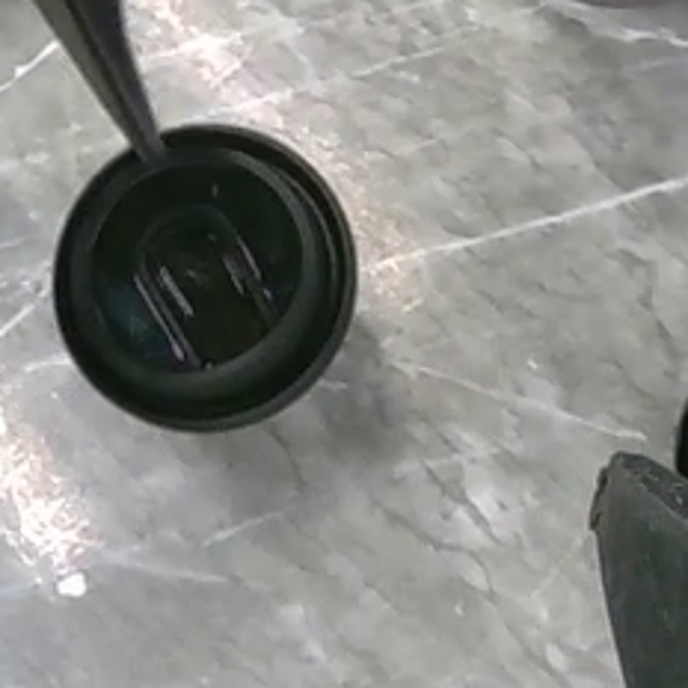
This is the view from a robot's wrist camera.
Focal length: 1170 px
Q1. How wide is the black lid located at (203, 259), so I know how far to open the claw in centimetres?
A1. 8.5 centimeters.

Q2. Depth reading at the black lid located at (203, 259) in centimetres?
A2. 33.1 centimeters.

